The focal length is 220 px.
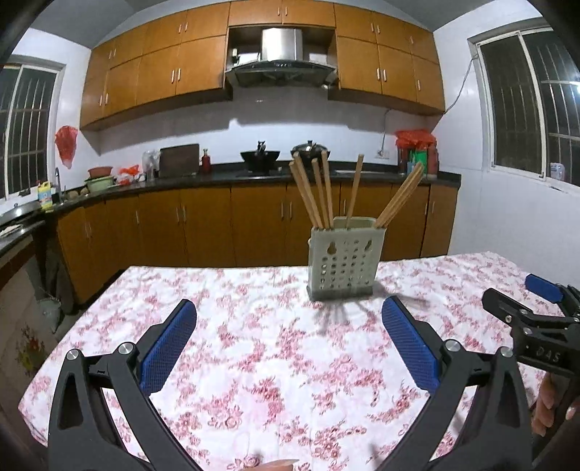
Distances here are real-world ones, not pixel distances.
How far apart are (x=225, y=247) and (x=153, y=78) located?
160.8cm

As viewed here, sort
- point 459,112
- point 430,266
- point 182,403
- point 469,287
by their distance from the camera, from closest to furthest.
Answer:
point 182,403
point 469,287
point 430,266
point 459,112

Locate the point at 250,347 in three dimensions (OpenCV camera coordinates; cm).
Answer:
(-5.7, 16.3, 29.5)

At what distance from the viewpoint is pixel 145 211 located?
1.454 m

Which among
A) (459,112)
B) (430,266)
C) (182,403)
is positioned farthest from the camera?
(459,112)

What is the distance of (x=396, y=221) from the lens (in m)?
1.637

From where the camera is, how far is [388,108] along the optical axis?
1.859 m

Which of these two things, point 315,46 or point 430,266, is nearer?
point 430,266

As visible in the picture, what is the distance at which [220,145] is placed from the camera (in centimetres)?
188.0

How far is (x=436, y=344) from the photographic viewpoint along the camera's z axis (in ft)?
0.218

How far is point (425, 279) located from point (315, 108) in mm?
1884

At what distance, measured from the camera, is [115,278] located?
1508 millimetres

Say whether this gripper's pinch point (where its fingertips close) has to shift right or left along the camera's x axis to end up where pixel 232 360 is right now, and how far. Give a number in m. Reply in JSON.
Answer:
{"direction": "left", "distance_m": 0.078}

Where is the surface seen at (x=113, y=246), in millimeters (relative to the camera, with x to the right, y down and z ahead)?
(-1543, 101, 1511)

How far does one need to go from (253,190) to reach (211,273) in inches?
41.79

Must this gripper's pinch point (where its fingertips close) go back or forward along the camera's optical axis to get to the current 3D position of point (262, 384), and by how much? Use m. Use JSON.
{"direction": "forward", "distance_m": 0.102}

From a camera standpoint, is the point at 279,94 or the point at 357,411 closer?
the point at 357,411

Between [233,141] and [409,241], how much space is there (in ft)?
5.843

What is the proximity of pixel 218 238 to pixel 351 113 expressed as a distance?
1662 mm

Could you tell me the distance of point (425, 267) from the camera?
521 millimetres

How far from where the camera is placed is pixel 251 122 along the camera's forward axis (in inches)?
72.43

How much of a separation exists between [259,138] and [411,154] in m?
1.475

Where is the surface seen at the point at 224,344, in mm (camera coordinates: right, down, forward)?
(-97, 163, 298)

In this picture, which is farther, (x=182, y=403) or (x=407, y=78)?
(x=407, y=78)

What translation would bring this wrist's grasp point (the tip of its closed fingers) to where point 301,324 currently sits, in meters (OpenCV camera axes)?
(0.020, 0.111, 0.215)

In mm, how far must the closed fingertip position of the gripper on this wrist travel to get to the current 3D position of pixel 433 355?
88

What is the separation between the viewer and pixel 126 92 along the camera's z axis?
127.5cm
